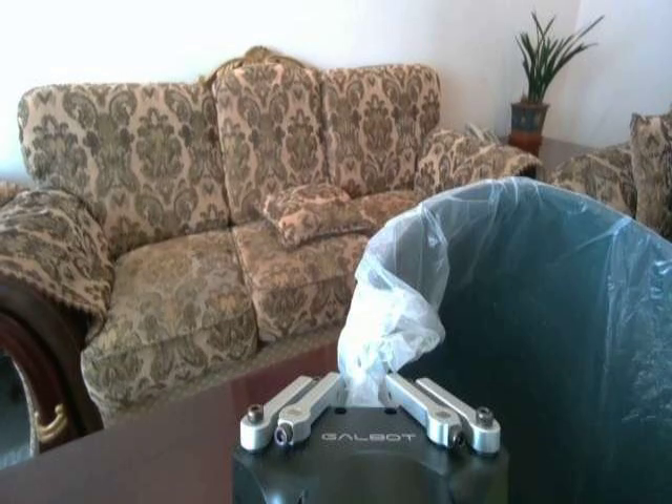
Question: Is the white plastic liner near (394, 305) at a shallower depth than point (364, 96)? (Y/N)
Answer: Y

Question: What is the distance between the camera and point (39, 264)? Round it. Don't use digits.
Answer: one hundred three centimetres

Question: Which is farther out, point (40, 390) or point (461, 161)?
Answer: point (461, 161)

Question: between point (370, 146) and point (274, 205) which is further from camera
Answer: point (370, 146)

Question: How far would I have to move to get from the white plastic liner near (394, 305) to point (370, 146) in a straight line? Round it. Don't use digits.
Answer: one hundred seventy-eight centimetres

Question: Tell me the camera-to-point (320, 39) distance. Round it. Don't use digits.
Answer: one hundred ninety-eight centimetres

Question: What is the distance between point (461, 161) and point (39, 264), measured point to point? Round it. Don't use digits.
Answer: one hundred seventy-six centimetres

